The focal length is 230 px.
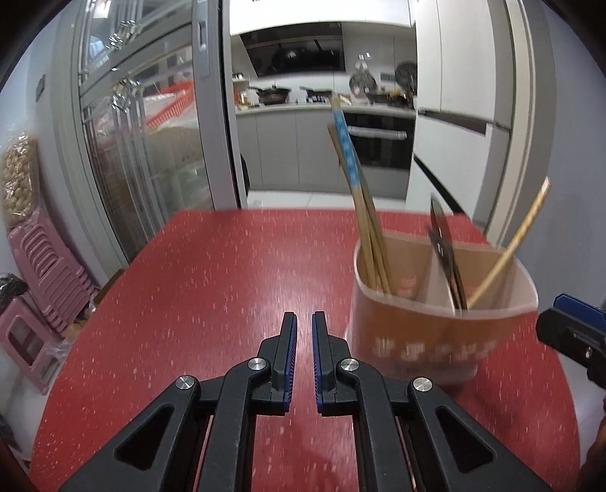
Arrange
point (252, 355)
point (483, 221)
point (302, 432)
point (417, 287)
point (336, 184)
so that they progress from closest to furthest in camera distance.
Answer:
1. point (302, 432)
2. point (417, 287)
3. point (252, 355)
4. point (483, 221)
5. point (336, 184)

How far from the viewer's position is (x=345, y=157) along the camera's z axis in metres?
0.164

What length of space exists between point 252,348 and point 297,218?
311 mm

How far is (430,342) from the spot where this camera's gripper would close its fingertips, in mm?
95

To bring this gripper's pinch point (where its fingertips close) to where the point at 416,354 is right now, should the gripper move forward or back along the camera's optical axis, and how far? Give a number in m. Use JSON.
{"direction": "forward", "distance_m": 0.028}

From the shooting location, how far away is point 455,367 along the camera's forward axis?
0.540ft

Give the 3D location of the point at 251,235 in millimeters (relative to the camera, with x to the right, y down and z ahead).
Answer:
(-104, -44, 445)

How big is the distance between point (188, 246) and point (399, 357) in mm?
418

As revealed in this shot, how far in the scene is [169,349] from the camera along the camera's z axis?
242 millimetres

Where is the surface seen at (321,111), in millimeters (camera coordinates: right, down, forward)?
(125, -1135, 1545)

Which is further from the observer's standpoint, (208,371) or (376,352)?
(208,371)

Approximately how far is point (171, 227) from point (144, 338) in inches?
12.87

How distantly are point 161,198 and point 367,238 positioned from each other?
0.712 m

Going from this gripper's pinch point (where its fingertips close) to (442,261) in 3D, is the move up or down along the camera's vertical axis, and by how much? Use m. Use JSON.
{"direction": "up", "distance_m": 0.032}

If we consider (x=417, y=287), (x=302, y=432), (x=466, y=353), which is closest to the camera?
(x=466, y=353)

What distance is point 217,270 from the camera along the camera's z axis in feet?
1.186

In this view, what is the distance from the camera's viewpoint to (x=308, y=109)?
1554 mm

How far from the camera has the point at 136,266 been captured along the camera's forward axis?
1.253ft

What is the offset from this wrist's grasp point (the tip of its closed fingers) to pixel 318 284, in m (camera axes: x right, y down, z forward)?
(0.019, 0.003, 0.200)

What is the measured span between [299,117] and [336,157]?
446mm

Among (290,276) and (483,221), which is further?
(483,221)

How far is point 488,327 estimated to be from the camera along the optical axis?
0.396 feet

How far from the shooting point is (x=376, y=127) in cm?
153.8

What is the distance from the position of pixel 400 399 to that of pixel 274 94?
2.198 m

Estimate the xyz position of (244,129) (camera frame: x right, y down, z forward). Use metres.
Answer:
(-0.525, -1.109, 1.745)

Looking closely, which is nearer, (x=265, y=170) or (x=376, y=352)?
(x=376, y=352)

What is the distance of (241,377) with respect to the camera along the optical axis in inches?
2.84
